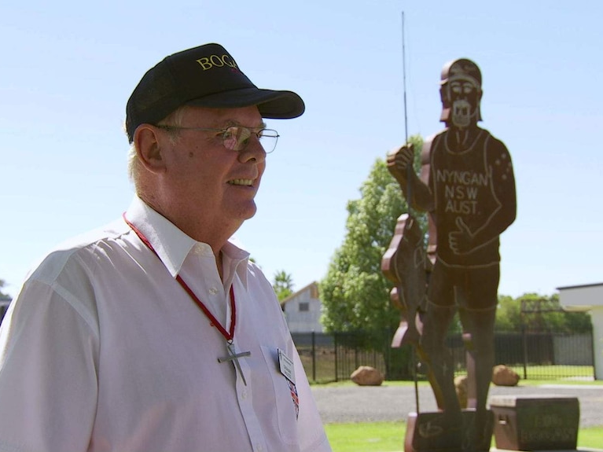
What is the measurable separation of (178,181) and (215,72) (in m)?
0.31

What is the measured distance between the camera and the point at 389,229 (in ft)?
106

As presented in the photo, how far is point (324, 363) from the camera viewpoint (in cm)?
2849

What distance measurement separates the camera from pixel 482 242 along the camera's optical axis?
10537mm

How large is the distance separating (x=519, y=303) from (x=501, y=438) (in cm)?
4589

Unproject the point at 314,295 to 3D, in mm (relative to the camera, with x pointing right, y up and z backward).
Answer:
(1039, -5438, -68306)

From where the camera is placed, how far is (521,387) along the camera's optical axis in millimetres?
24620

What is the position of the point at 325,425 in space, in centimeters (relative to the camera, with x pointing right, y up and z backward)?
(40, -328, -1443)

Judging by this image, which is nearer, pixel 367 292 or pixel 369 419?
pixel 369 419

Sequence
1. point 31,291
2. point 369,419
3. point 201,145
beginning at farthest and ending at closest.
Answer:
point 369,419
point 201,145
point 31,291

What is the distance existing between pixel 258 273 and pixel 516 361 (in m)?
31.2

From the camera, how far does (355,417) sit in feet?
52.4

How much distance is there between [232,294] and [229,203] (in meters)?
0.24

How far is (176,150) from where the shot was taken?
2313 mm

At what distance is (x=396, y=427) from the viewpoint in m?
14.3

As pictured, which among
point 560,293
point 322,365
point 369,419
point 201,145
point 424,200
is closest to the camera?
point 201,145

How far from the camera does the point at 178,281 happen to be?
7.10ft

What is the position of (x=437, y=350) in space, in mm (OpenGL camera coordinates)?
(1553, -1428, -10026)

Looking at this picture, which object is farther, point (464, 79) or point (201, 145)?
point (464, 79)

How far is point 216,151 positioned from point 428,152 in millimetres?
8181

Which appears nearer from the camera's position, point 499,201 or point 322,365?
point 499,201

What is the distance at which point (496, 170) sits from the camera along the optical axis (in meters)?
10.7

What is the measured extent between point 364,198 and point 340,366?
7.10m
